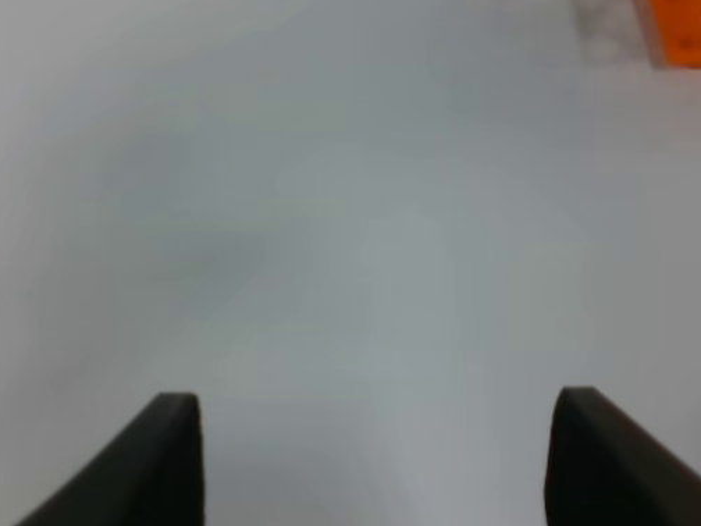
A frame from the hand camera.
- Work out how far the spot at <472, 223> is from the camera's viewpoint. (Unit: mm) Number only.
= 348
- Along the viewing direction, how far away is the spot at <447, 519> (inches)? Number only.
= 11.2
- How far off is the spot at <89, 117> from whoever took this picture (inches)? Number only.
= 15.2
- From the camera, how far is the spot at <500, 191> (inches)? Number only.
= 14.0
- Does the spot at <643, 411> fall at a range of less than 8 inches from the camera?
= No
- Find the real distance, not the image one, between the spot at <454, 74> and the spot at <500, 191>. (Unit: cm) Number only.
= 7.0
